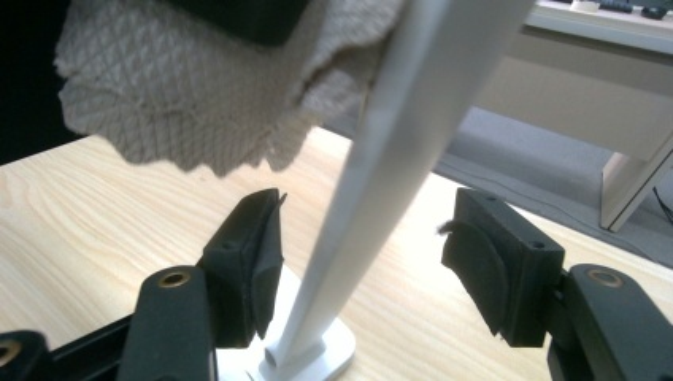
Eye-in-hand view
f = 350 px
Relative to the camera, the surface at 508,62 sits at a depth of 133.5 centimeters.
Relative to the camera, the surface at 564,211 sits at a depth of 150.9 centimeters.
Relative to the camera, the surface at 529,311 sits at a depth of 8.1 centimeters.
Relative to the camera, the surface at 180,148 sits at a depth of 7.0 centimeters.
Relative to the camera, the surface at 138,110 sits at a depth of 6.2 centimeters.
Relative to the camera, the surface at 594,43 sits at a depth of 116.1 centimeters.
